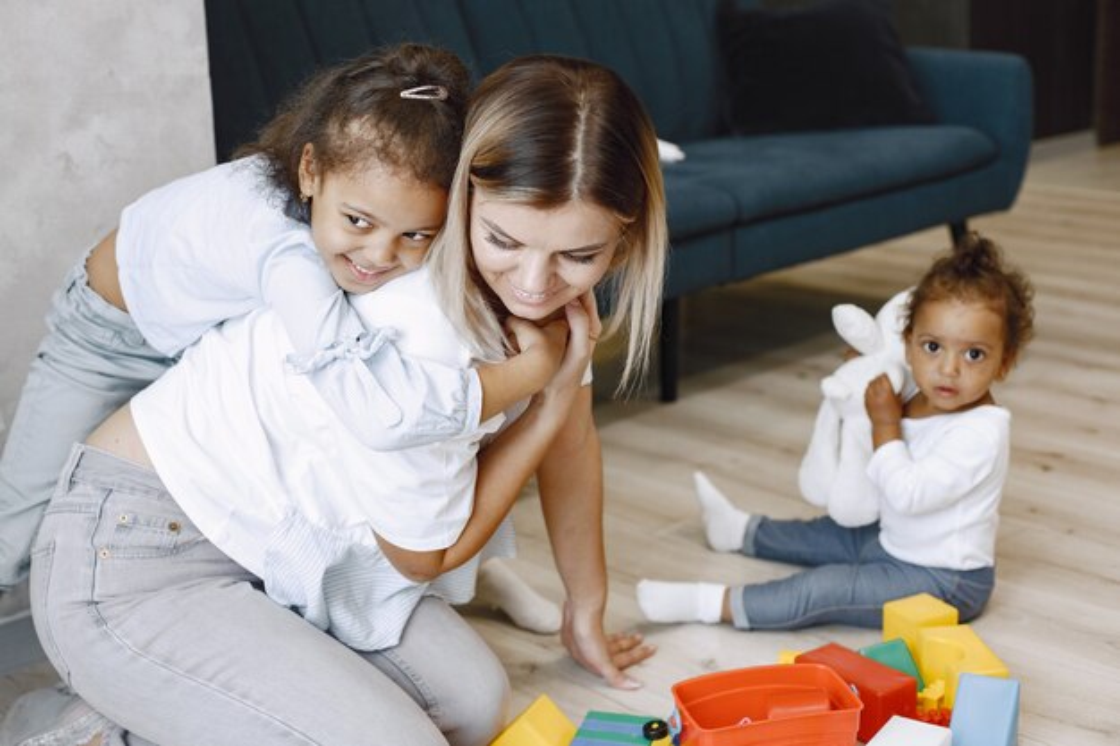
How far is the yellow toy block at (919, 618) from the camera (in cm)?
209.2
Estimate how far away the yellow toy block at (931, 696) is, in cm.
195.5
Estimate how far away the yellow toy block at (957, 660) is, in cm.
199.4
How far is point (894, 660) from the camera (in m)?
2.018
